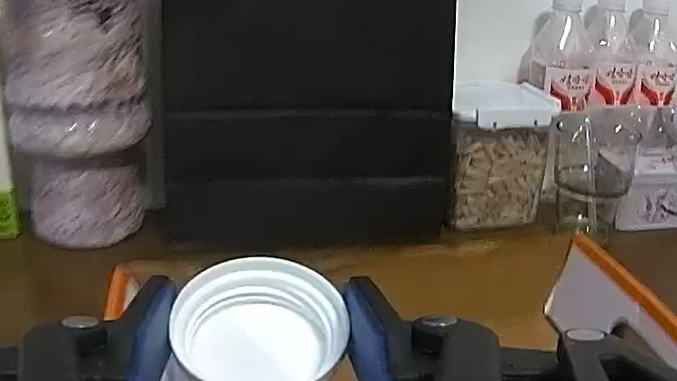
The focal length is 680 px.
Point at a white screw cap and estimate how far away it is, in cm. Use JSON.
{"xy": [259, 340], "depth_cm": 13.3}
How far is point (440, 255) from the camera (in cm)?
45.9
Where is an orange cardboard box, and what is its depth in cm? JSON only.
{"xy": [661, 322], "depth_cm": 34.9}
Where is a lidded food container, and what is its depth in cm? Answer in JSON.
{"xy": [500, 160], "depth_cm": 61.0}
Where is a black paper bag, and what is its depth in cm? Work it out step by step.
Pixel: (309, 65)
Opposite edges: (159, 59), (453, 66)
Apparent size = sqrt((453 - 159)^2 + (66 - 59)^2) = 294 px
Real size ≈ 25.4 cm
Distance = focal length * real size / apparent size = 680 * 25.4 / 294 = 58.7 cm
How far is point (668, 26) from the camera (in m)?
0.669
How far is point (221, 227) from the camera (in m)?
0.604
